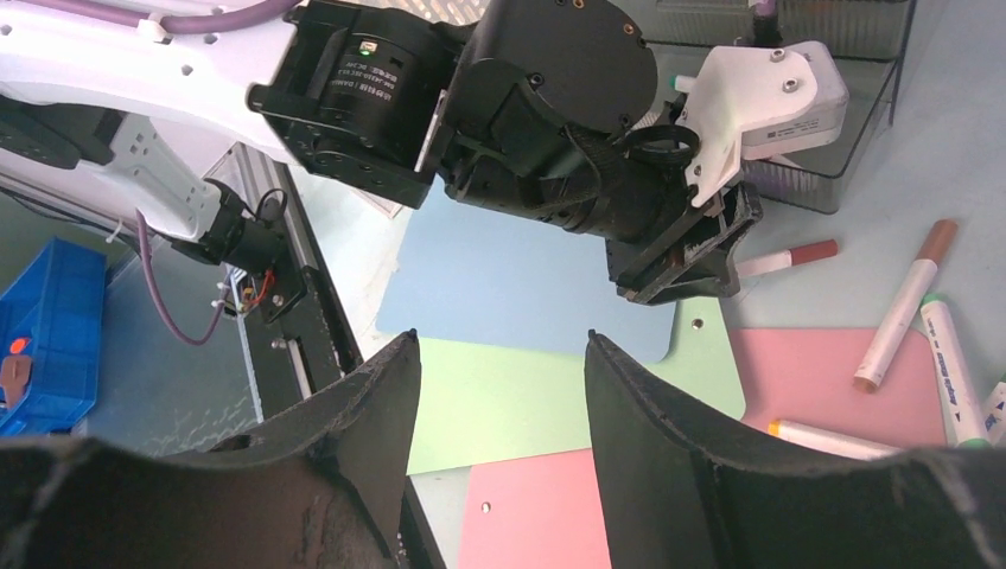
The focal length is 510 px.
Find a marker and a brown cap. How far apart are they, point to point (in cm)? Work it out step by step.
Marker: at (889, 337), depth ≈ 30.8 cm
Brown cap: at (944, 228), depth ≈ 31.8 cm
Difference in the image plane ≈ 8.0 cm
Depth difference = 31.8 - 30.8 = 1.0 cm
Distance = √(difference in the image plane² + depth difference²) = √(8.0² + 1.0²) = 8.1 cm
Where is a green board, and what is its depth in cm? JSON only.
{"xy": [501, 397], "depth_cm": 43.0}
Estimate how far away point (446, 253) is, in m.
0.528
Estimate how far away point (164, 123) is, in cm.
79.1
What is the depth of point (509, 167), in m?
0.223
